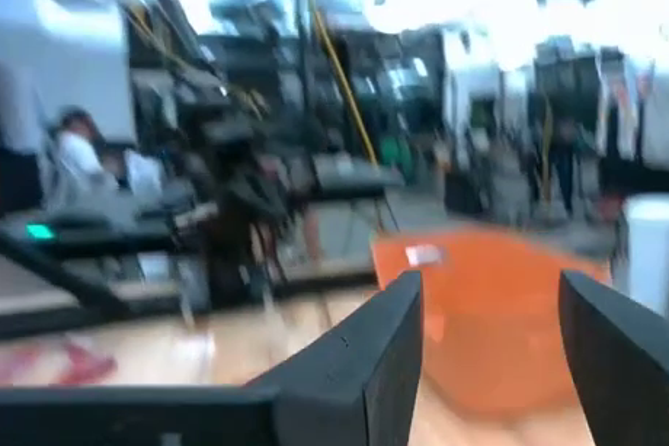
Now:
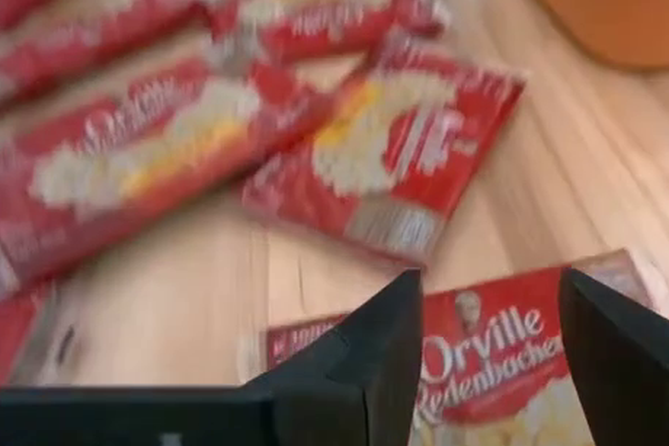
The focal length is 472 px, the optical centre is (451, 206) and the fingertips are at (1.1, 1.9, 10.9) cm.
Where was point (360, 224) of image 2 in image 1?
out of view
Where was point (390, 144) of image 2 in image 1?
out of view
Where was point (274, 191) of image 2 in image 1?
out of view
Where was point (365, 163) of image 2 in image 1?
out of view
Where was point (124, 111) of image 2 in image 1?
out of view
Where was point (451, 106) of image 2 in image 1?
out of view
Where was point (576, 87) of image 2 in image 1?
[448, 437]
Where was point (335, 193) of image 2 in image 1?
out of view
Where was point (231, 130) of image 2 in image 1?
out of view
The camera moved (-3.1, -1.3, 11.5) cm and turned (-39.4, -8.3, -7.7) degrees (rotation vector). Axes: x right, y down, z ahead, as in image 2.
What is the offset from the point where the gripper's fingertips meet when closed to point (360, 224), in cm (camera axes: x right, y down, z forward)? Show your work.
In image 1: out of view, so can't triangulate
Depth ≈ 22.2 cm
Right of the camera = (x - centre x) × depth / focal length = (360 - 451) × 22.2 / 472 = -4.3 cm
Down from the camera = (y - centre y) × depth / focal length = (224 - 206) × 22.2 / 472 = 0.8 cm
Offset = (right, down, depth) - fingertips = (-4.3, 0.8, 22.2) - (1.1, 1.9, 10.9) = (-5.4, -1.1, 11.3) cm
Would the fingertips close on that exact spot? no
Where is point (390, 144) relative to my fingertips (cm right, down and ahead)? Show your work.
In image 1: out of view, so can't triangulate
Depth ≈ 25.6 cm
Right of the camera = (x - centre x) × depth / focal length = (390 - 451) × 25.6 / 472 = -3.3 cm
Down from the camera = (y - centre y) × depth / focal length = (144 - 206) × 25.6 / 472 = -3.4 cm
Offset = (right, down, depth) - fingertips = (-3.3, -3.4, 25.6) - (1.1, 1.9, 10.9) = (-4.4, -5.3, 14.7) cm
Would the fingertips close on that exact spot? no
